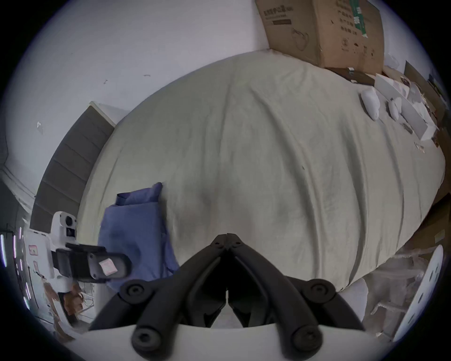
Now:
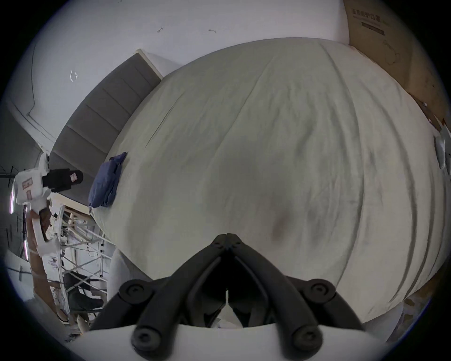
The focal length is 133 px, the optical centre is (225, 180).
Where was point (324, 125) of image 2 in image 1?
[197, 148]
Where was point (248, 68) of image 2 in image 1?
[166, 111]
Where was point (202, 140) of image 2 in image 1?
[131, 182]
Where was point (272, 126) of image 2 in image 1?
[164, 162]
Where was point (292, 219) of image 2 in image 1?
[169, 221]
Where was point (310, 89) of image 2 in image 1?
[198, 119]
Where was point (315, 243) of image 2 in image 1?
[184, 235]
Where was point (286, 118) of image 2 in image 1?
[174, 153]
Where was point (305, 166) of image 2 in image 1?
[177, 185]
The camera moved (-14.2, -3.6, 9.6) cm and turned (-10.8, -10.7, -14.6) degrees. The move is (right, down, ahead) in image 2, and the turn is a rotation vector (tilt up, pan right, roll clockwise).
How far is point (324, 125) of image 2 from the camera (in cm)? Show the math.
Same point in image 1: (197, 148)
Lens distortion: too large to triangulate
Estimated depth ≈ 16.3 cm
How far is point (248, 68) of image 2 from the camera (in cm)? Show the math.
Same point in image 1: (166, 111)
Lens distortion: too large to triangulate
Estimated depth ≈ 32.6 cm
